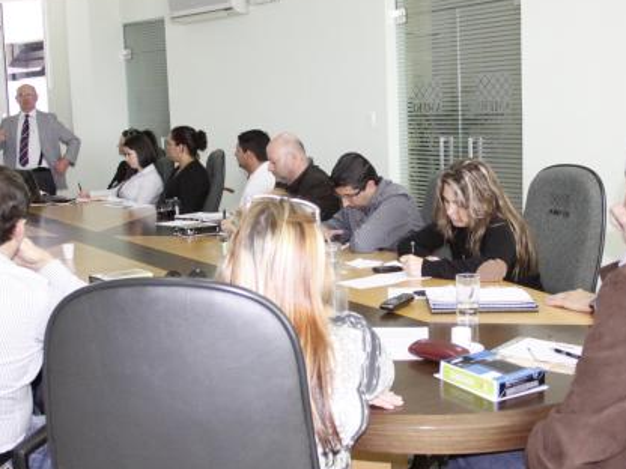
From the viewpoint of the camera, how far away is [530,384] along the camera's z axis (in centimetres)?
180

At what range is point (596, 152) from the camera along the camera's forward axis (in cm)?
518

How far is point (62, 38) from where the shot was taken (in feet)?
33.6

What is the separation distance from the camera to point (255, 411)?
1235 millimetres

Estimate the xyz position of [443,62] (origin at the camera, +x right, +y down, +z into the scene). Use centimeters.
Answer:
(94, -124, 632)

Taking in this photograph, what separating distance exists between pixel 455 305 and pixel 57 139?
6.71 meters

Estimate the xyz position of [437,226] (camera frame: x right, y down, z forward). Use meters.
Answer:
(0.52, -0.03, 3.64)

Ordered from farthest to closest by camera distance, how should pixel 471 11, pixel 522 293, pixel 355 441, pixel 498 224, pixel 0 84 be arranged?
pixel 0 84, pixel 471 11, pixel 498 224, pixel 522 293, pixel 355 441

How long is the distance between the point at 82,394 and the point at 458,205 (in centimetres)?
212

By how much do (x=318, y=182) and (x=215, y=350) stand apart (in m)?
3.74

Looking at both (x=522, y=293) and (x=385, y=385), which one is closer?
(x=385, y=385)

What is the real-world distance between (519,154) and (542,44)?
2.50 feet

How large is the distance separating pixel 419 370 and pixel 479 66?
4445 millimetres

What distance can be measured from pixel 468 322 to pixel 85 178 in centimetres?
809

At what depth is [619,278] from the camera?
143cm

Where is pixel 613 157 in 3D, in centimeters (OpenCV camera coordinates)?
(174, -45, 508)

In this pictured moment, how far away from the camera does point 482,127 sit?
6084 millimetres

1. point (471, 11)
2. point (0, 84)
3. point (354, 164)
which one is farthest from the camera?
point (0, 84)

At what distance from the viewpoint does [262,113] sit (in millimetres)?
7845

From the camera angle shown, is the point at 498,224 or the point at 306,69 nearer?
the point at 498,224

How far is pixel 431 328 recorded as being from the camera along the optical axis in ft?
7.59

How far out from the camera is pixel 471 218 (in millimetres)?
3173

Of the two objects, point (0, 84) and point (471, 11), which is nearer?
point (471, 11)
